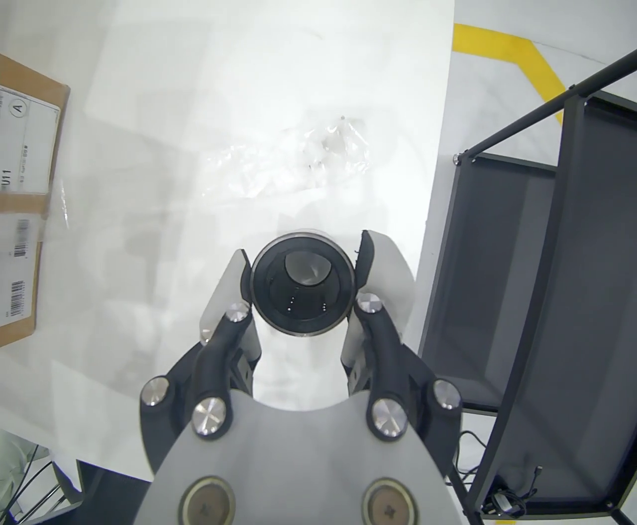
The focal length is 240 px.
**Estimate the camera's range to the black cylinder located at 303,293.
(A) 12 centimeters
(B) 7 centimeters
(C) 5 centimeters
(D) 18 centimeters**
A

**please estimate depth for the white table located at 150,124
(A) 18 centimeters
(B) 9 centimeters**
A

**Let me know the depth of the spot at 108,300.
(A) 9 centimeters
(B) 14 centimeters
(C) 20 centimeters
(D) 6 centimeters**
C

**From the camera, how far is the spot at 242,125?
(A) 18 centimeters
(B) 9 centimeters**
A

**Say how much deeper the spot at 423,186 sits than the spot at 255,347.
(A) 17 centimeters
(B) 8 centimeters**
B

**Distance, the black cylinder located at 303,293 to the spot at 108,300?
(A) 19 centimeters
(B) 13 centimeters**
A

**is the spot at 337,189 more distant from the lens than the spot at 430,409
(A) Yes
(B) No**
A

**Measure the white table located at 150,124 to the spot at 430,409, straight line.
(A) 25 centimeters
(B) 13 centimeters**
A

